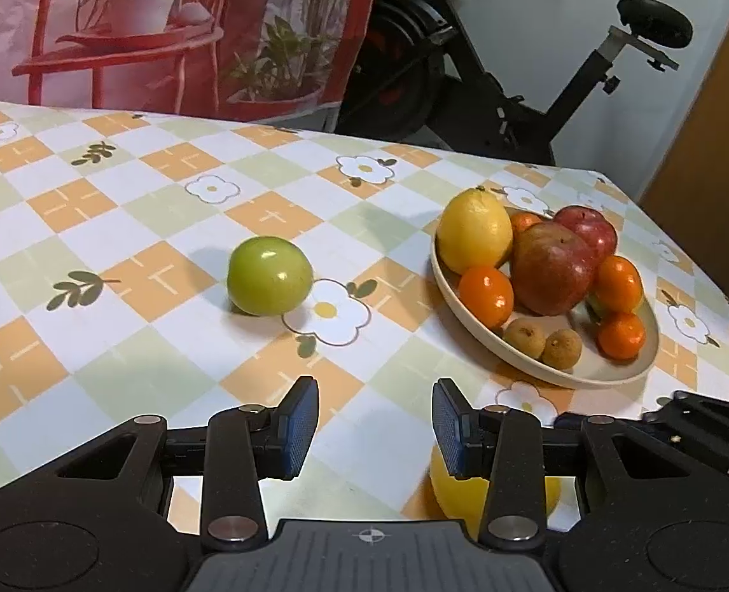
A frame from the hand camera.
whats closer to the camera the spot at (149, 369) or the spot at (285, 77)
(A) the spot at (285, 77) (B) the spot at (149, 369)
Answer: (B) the spot at (149, 369)
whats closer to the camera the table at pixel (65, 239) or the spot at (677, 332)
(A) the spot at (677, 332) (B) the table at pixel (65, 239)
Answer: (B) the table at pixel (65, 239)
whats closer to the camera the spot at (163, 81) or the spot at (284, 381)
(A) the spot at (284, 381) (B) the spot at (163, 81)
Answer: (A) the spot at (284, 381)
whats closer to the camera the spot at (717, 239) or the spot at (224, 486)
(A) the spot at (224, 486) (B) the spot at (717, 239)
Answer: (A) the spot at (224, 486)
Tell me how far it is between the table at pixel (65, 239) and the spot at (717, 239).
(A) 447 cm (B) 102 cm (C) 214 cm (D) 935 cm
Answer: (B) 102 cm
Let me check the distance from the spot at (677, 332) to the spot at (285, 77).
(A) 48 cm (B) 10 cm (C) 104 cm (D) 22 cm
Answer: (C) 104 cm
